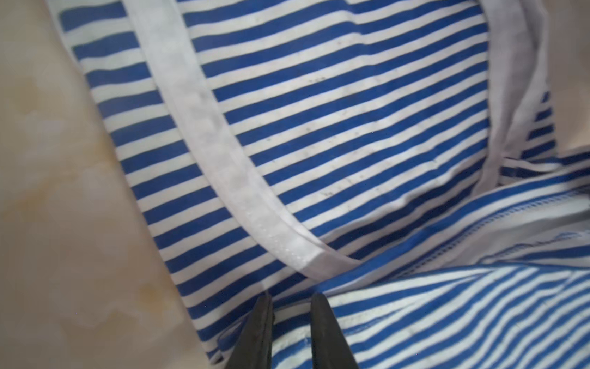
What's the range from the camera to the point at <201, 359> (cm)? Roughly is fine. Roughly 10 centimetres from the viewpoint.
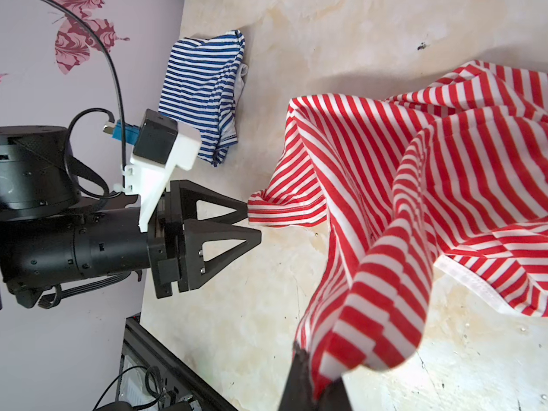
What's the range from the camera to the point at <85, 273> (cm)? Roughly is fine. Roughly 28 centimetres from the viewpoint.
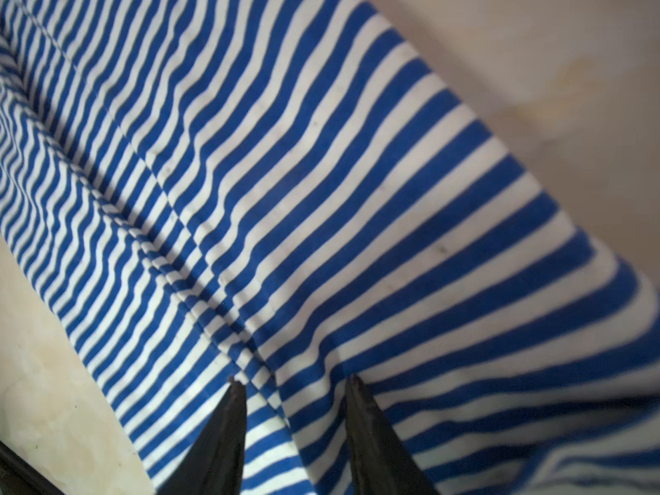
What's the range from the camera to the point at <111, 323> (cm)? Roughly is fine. Roughly 14 centimetres from the viewpoint.
